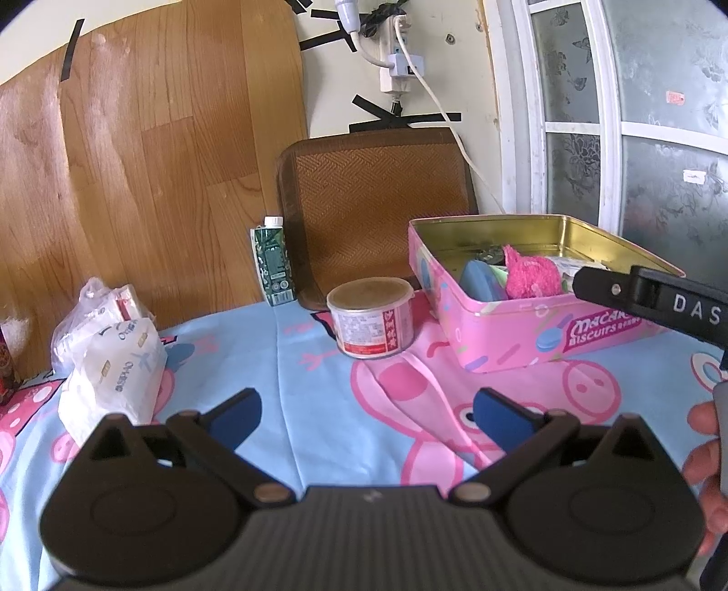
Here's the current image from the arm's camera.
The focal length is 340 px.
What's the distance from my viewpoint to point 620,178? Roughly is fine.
roughly 40 cm

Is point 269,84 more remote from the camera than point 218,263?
no

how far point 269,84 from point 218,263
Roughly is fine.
roughly 30 cm

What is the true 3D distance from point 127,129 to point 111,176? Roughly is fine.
roughly 8 cm

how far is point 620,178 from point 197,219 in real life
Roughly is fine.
roughly 67 cm

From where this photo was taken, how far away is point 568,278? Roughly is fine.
roughly 39 cm

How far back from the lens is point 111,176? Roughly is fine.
roughly 38 cm

